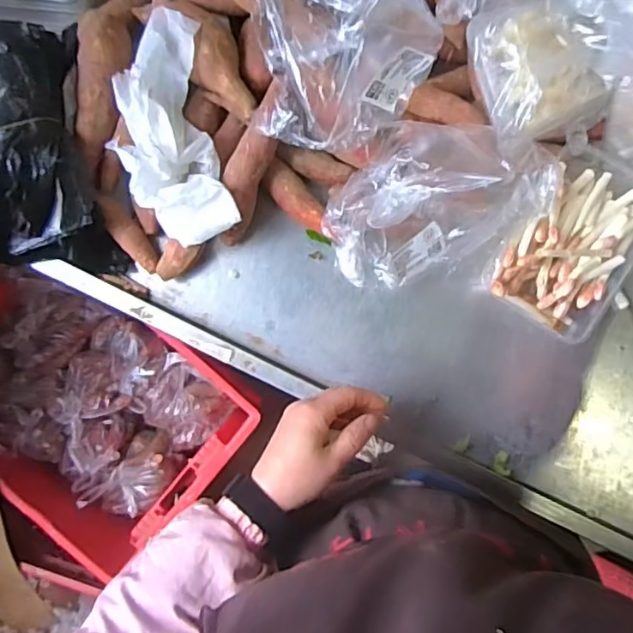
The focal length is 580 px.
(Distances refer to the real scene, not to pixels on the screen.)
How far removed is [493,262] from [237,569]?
34.2cm

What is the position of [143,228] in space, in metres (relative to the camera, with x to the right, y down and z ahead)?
(-0.172, -0.087, 0.576)

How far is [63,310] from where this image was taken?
117.6cm

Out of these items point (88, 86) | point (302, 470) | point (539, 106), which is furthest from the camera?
point (88, 86)

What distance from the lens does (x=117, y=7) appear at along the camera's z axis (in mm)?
567

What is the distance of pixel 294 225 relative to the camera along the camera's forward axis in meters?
0.583

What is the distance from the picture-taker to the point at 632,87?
42.1 cm

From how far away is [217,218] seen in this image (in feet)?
1.760

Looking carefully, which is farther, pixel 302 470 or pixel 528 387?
pixel 528 387

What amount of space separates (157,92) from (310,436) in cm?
34.7

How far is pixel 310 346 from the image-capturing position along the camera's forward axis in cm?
58.8

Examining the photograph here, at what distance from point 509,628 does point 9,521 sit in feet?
3.538

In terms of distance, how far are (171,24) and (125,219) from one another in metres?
0.184

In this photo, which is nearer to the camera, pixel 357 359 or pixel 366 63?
pixel 366 63

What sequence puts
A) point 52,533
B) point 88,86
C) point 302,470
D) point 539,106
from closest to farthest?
point 302,470
point 539,106
point 88,86
point 52,533

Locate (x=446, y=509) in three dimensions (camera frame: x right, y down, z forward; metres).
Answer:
(0.100, 0.149, 0.446)

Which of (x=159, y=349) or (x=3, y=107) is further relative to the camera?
(x=159, y=349)

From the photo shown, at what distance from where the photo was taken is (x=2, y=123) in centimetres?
53.0

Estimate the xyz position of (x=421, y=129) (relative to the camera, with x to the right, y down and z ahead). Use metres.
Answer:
(0.090, -0.160, 0.494)

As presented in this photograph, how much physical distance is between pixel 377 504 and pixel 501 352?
201mm

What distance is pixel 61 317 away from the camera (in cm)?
117.8

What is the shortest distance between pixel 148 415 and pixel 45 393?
0.219 metres

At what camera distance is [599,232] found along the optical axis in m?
0.541
